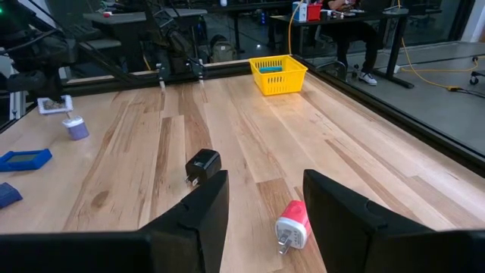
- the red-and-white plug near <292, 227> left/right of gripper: right
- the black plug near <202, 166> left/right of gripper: left
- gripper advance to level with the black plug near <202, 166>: 180 millimetres
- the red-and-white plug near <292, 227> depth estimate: 221 millimetres
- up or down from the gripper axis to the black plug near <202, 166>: down
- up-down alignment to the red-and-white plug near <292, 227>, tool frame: down 98 millimetres
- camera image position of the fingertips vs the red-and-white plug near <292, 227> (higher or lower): higher
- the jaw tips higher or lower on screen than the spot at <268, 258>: higher
